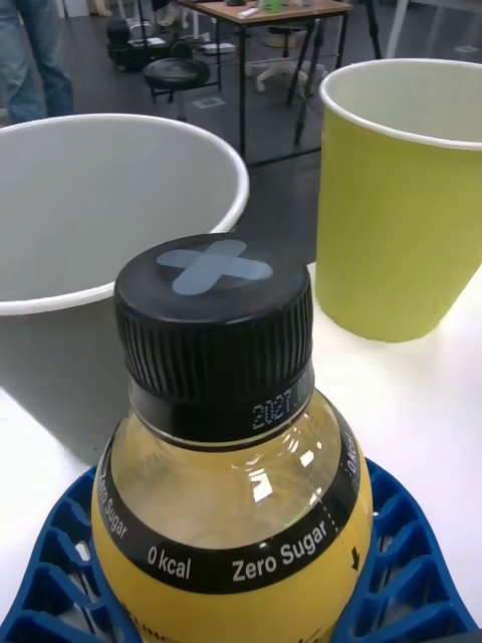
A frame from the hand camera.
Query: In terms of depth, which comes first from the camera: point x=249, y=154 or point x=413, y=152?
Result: Point x=413, y=152.
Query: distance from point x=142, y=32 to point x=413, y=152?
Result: 4.0 metres.
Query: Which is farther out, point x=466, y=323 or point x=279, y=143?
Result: Point x=279, y=143.
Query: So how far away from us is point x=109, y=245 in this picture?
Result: 0.4 metres.
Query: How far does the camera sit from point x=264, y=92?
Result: 2.9 metres.
